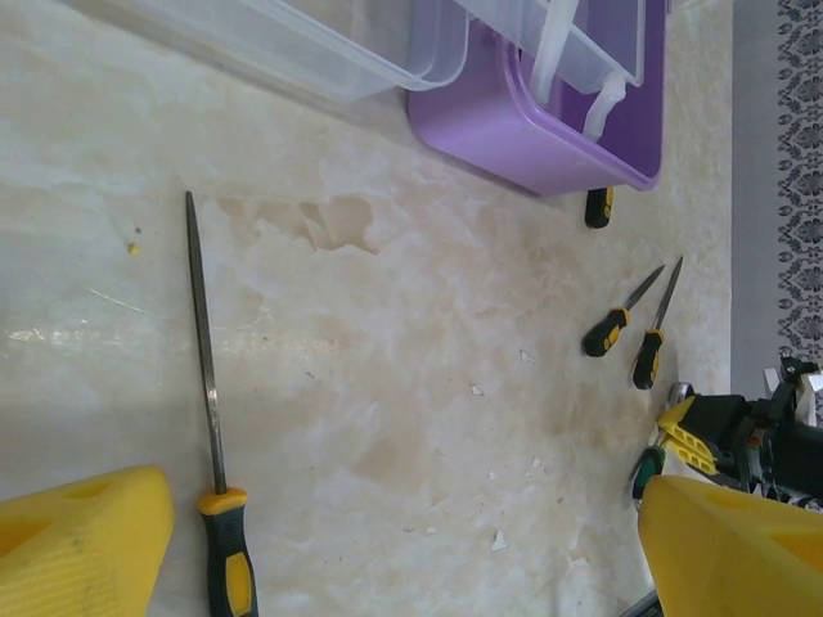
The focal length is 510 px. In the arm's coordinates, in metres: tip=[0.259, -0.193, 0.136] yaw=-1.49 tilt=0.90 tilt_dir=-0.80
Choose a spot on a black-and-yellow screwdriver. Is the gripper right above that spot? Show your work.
Black-and-yellow screwdriver: pixel (206, 386)
Going straight down, the gripper lands at: (170, 420)
Offset right in the picture ≈ 0.012 m
Offset up in the picture ≈ 0.012 m
Picture right, in the arm's axes = (cos(yaw), sin(yaw)) = (cos(-1.49), sin(-1.49)) = (0.081, -0.997)
Picture up, in the arm's axes = (-sin(yaw), cos(yaw)) = (0.997, 0.081)
Move = offset right × picture right + offset up × picture up = 0.012 × (0.081, -0.997) + 0.012 × (0.997, 0.081) = (0.013, -0.011) m
New position = tip + move = (0.259, -0.193) + (0.013, -0.011) = (0.272, -0.204) m
Length of the move = √(0.013² + (-0.011)²) = 0.017 m
Lined up (within 0.02 m)? 0.017 < 0.02, so yes
